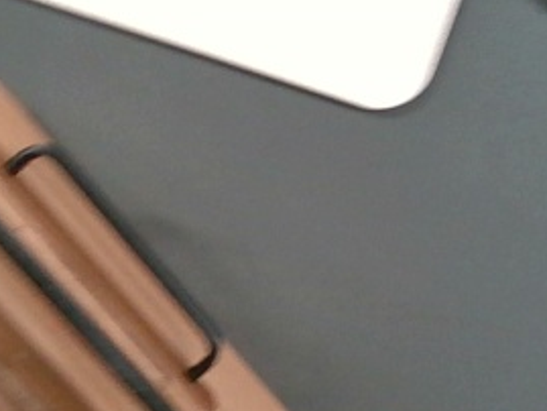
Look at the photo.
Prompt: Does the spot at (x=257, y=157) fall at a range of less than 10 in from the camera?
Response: No.

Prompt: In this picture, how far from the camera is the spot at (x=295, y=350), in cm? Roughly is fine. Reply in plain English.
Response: Measured from the camera, the spot at (x=295, y=350) is 59 cm away.

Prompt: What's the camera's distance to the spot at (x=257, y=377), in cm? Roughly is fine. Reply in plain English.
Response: The spot at (x=257, y=377) has a depth from the camera of 59 cm.

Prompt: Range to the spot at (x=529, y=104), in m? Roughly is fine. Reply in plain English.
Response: From the viewpoint of this photo, the spot at (x=529, y=104) is 0.56 m away.

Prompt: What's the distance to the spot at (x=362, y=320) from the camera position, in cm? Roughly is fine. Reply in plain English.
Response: From where the picture was taken, the spot at (x=362, y=320) is about 58 cm away.

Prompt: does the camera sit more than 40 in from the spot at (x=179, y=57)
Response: No.

